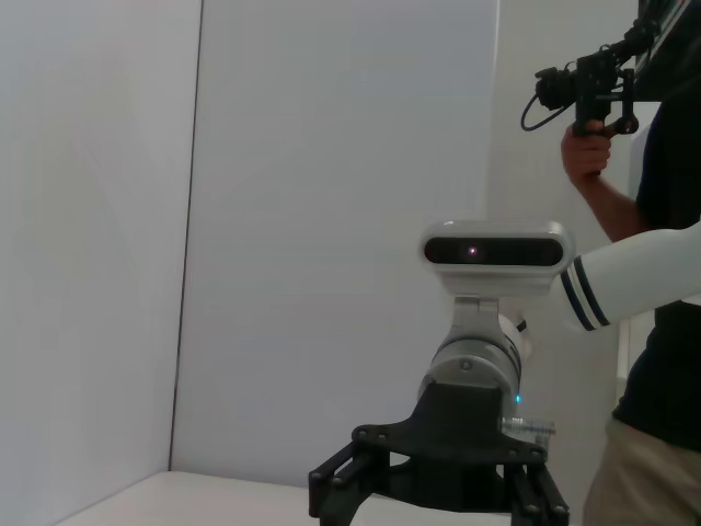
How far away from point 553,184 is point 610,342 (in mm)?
452

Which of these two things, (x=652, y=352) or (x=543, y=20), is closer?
(x=652, y=352)

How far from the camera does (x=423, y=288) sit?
82.2 centimetres

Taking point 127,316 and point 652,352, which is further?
point 652,352

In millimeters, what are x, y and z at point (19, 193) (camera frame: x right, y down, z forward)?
(-277, -62, 577)

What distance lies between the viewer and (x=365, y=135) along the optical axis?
0.839 m

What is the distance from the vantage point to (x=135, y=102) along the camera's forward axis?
2.438 feet

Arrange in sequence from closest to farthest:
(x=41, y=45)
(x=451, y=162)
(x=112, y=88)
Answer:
(x=41, y=45) < (x=112, y=88) < (x=451, y=162)

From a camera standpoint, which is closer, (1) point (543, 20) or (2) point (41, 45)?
(2) point (41, 45)

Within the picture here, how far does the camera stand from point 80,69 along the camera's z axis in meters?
0.646

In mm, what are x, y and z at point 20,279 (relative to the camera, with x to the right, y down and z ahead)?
(-280, 12, 584)

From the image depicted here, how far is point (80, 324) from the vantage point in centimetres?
67.0

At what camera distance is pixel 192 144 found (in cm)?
87.6

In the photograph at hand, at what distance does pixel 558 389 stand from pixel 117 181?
141.9 cm

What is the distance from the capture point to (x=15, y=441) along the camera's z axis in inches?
23.33

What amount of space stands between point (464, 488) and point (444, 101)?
2.020 feet

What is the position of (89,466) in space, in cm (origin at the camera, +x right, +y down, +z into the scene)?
(-26.4, 20.8, 70.1)

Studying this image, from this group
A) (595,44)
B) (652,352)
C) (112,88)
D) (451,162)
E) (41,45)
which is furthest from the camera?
(595,44)

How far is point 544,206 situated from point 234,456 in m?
1.139

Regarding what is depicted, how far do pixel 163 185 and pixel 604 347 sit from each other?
1366 millimetres

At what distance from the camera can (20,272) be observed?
1.915 feet

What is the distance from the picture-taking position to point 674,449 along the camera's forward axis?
914 mm

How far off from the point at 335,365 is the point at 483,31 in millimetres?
449
